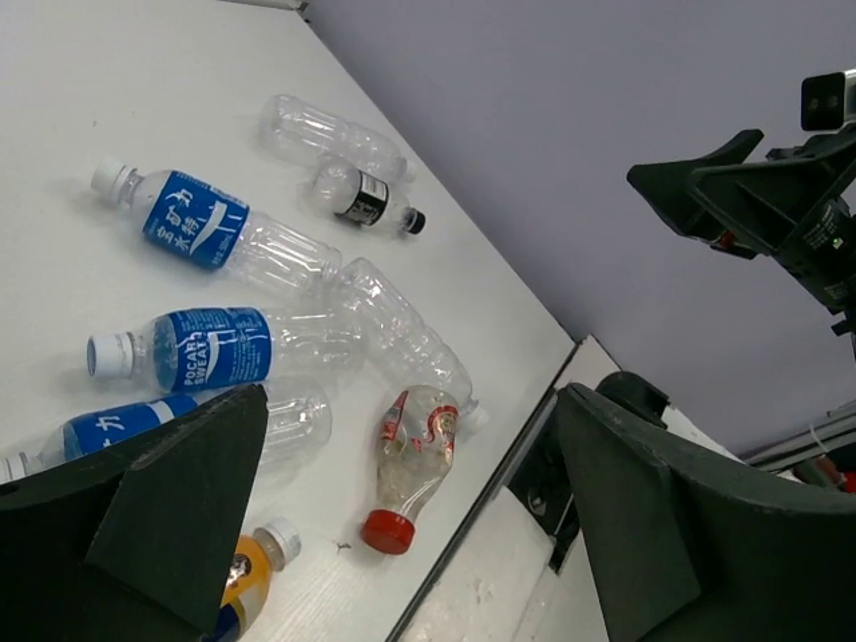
Which way should the gripper drift, right or left, to bump into the blue-labelled bottle seen at x=201, y=348? left
A hand sweeping in sideways from the left side of the frame would come level with which one first, the smaller crushed bottle seen at x=420, y=424 or the white-capped bottle seen at x=201, y=224? the white-capped bottle
In an unaltered print of this photo, which half, right or left, should you tell a friend to check for the white-capped bottle seen at x=201, y=224? left
If tape were laid horizontally from the left edge of the picture, which would it reach using less tape, the blue-labelled bottle seen at x=201, y=348 or the smaller crushed bottle seen at x=420, y=424? the blue-labelled bottle
